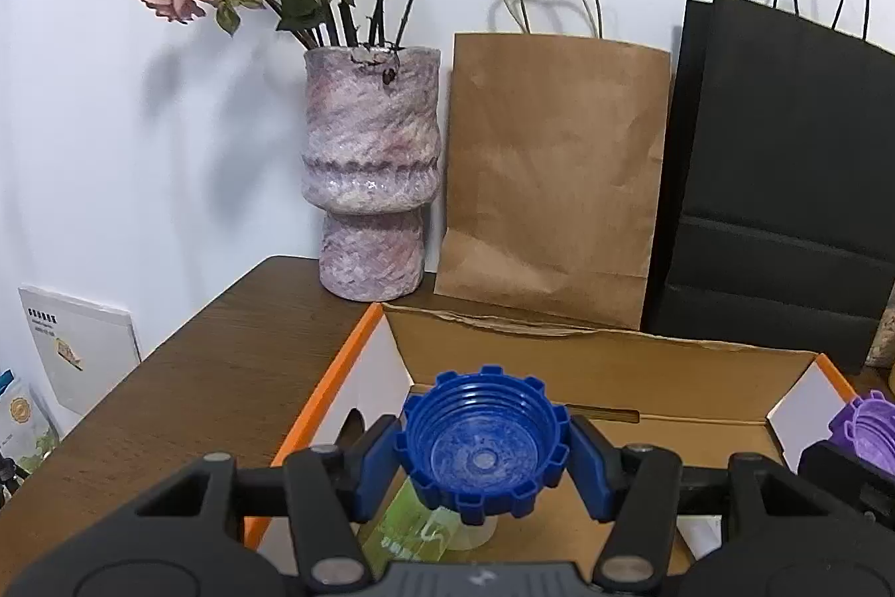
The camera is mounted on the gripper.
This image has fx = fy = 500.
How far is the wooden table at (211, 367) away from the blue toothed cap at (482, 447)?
Approximately 30.2cm
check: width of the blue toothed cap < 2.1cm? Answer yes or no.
No
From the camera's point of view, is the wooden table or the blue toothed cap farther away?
The wooden table
